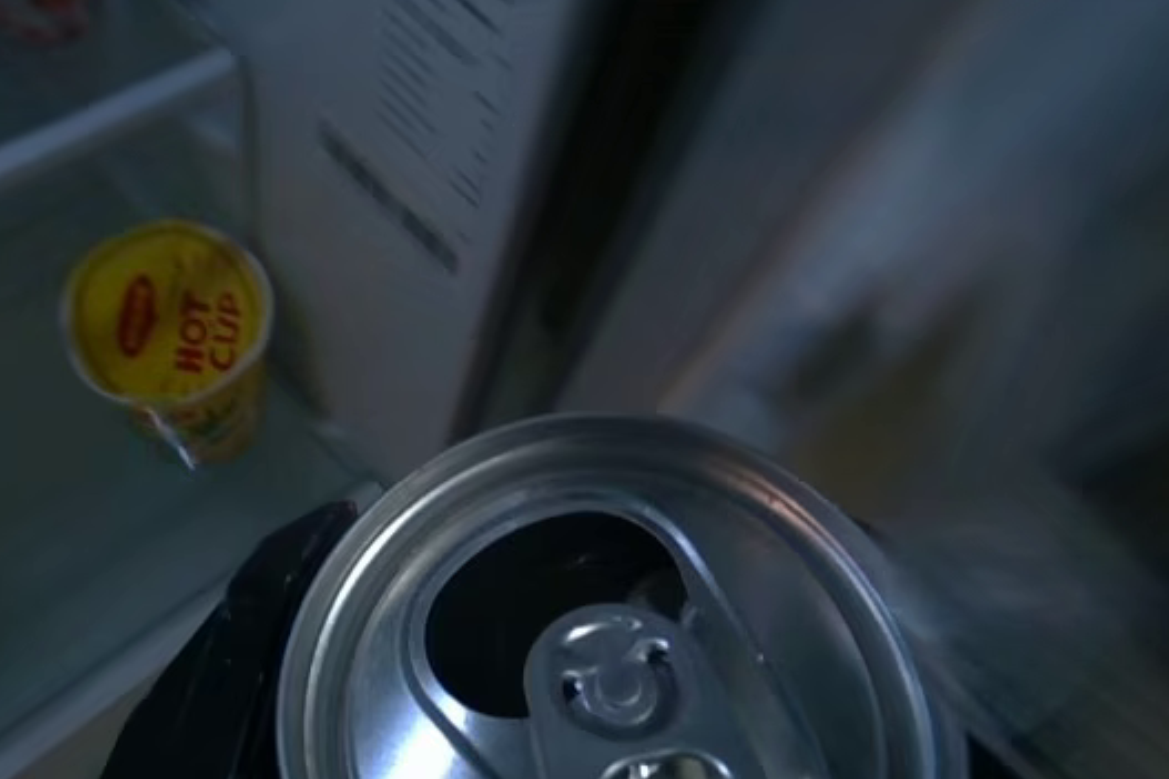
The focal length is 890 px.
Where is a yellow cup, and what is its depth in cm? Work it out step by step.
Pixel: (167, 334)
Endpoints: (90, 254), (263, 395)
Size in pixels = sqrt((263 - 90)^2 + (395 - 254)^2) = 223 px
Physical size: about 9.8 cm
Depth = focal length * physical size / size in pixels = 890 * 9.8 / 223 = 39.1 cm
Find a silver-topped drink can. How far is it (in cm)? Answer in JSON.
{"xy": [617, 713], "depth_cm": 6.7}
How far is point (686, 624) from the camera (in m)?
0.073
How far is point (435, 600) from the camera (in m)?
0.075
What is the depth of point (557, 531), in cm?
7.8
